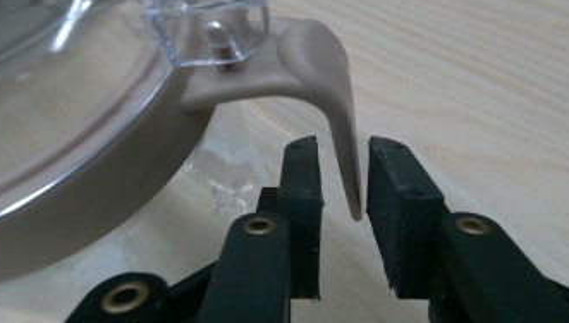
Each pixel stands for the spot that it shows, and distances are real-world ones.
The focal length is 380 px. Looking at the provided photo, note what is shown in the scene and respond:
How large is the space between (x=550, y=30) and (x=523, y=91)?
0.05 metres

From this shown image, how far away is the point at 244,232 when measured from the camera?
2.67 inches

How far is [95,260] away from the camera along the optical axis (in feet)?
0.44

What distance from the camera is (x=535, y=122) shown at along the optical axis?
0.492 feet

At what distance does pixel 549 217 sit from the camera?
13.0 cm

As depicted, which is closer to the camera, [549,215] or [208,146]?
[549,215]

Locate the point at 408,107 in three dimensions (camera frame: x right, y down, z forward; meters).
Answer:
(0.056, -0.024, 0.163)

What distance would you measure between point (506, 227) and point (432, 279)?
7.6 centimetres

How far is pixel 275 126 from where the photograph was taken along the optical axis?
0.17m

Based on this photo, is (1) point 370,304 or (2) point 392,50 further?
(2) point 392,50

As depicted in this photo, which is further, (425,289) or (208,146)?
(208,146)

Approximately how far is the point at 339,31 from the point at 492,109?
8.6cm

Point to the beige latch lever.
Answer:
[337, 110]

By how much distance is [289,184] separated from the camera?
7.9cm

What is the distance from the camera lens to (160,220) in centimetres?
14.9

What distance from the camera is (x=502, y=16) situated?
18.4cm

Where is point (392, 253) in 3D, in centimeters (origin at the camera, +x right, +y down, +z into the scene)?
(2.3, 1.9, 7.7)

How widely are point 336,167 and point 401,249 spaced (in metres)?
0.08
